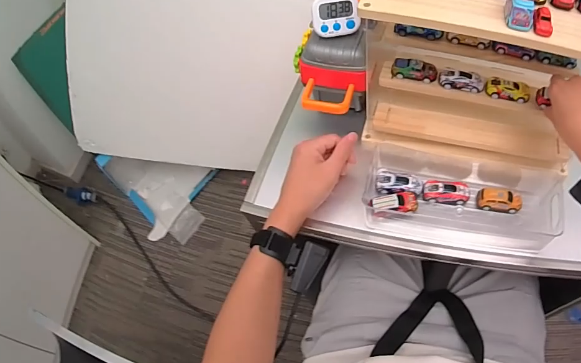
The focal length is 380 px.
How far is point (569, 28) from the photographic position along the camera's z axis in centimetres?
29.9

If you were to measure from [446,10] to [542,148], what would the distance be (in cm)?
26.4

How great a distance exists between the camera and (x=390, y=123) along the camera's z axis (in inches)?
20.45

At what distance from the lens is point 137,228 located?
1.33 metres

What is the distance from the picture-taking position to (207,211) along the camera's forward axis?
131.2 cm

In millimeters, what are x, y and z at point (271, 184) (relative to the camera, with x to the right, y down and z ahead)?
(-28, 4, 561)

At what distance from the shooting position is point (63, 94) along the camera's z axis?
3.660 feet

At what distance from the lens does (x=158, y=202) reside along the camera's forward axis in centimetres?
132.8

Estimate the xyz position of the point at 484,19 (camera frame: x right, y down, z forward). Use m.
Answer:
(0.191, -0.164, 0.324)

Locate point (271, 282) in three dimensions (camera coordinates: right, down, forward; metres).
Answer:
(-0.027, 0.120, 0.447)

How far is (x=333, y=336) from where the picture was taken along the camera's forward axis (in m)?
0.52

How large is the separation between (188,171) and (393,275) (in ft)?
3.18

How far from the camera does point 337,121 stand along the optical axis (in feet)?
1.91

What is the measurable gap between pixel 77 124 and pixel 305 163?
3.462ft

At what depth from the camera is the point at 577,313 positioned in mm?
848
